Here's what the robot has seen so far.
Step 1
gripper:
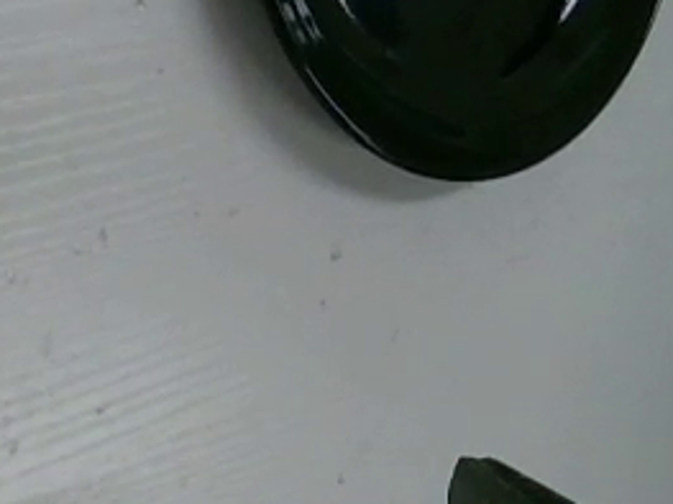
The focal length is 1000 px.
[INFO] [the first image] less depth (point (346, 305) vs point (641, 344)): point (346, 305)
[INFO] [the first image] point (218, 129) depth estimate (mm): 238
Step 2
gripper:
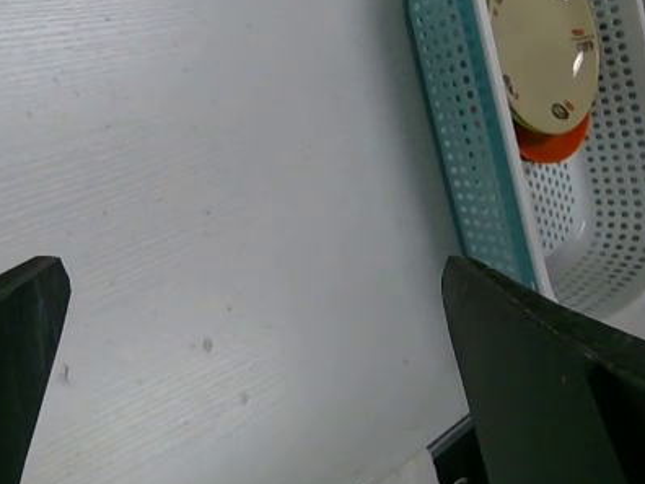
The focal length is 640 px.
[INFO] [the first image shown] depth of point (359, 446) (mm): 281
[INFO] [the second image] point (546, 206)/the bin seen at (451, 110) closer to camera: bin seen at (451, 110)
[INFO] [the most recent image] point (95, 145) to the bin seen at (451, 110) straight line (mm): 275
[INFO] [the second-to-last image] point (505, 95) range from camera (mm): 278
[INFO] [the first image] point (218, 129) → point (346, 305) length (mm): 62
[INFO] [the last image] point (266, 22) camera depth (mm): 431
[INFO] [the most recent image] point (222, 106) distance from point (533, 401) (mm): 340
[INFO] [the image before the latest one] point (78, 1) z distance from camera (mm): 212
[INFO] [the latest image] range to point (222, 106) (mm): 409
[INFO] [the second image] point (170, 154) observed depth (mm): 386
